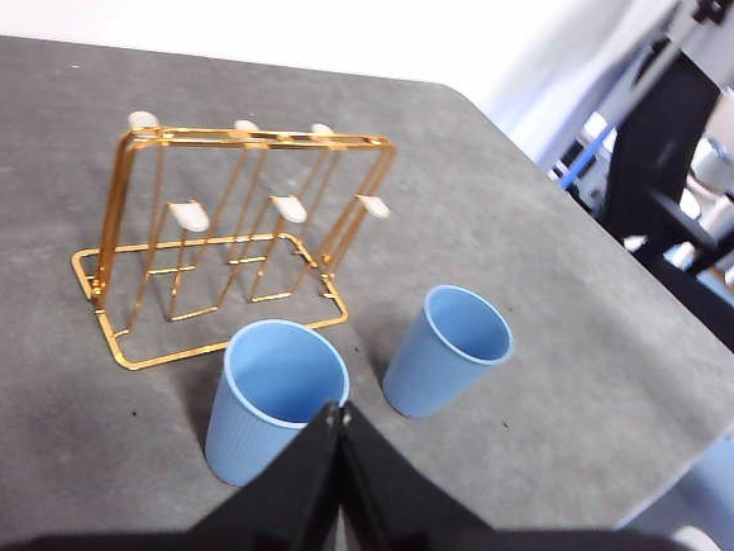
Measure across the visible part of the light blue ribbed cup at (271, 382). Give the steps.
Real size ≈ 10.7 cm
Edges: (206, 438), (324, 338)
Size in pixels = √((324 − 206)² + (438 − 338)²) = 155 px
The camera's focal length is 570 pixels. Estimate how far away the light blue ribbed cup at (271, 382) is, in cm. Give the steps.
Distance = focal length × real size / size in pixels = 570 × 10.7 / 155 = 39.3 cm
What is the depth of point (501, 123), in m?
1.286
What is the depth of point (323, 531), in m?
0.102
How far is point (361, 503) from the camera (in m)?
0.092
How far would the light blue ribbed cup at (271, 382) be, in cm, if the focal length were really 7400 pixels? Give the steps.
Distance = focal length × real size / size in pixels = 7400 × 10.7 / 155 = 510.8 cm
